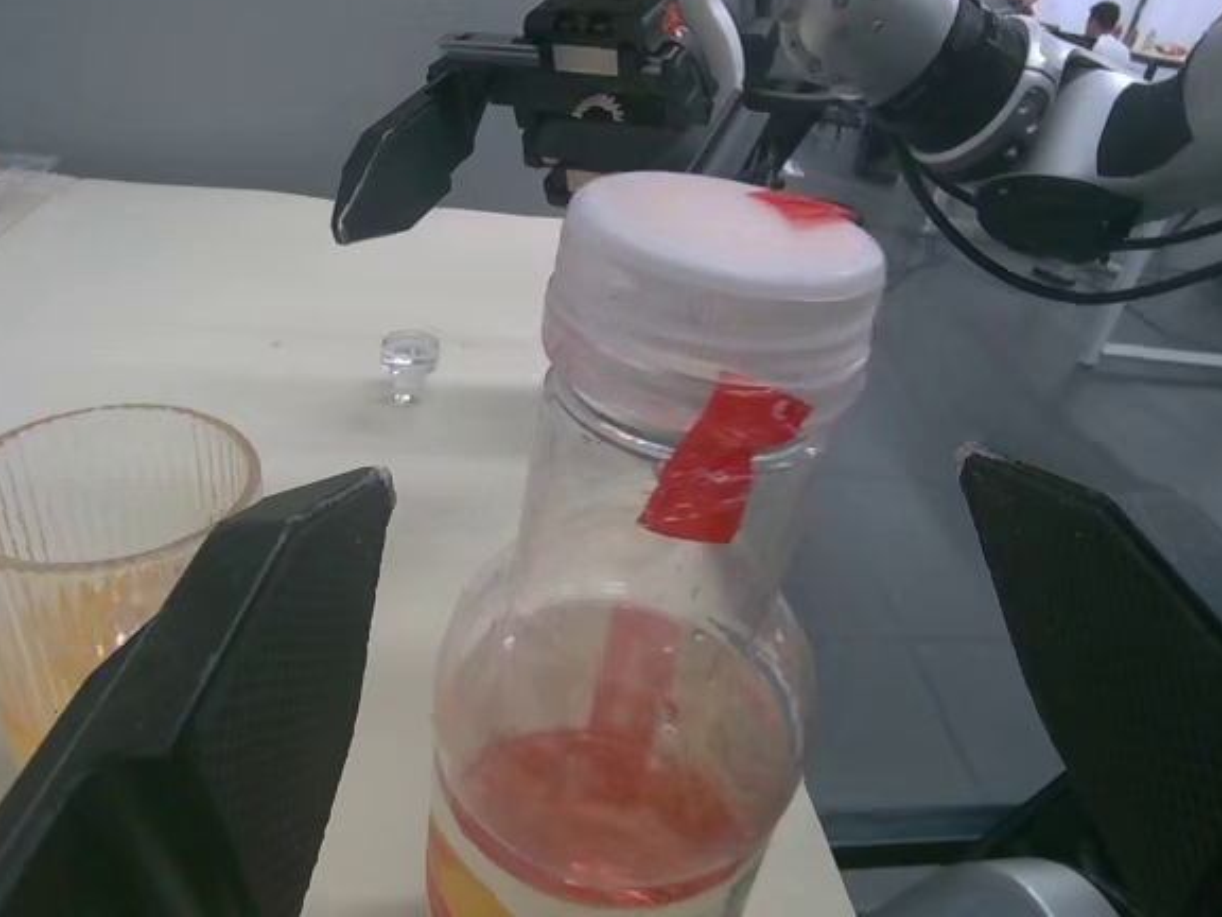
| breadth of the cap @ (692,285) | 3.5 centimeters |
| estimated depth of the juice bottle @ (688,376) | 8.6 centimeters |
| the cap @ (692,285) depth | 8.2 centimeters |
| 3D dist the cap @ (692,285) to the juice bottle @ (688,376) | 1.0 centimeters |
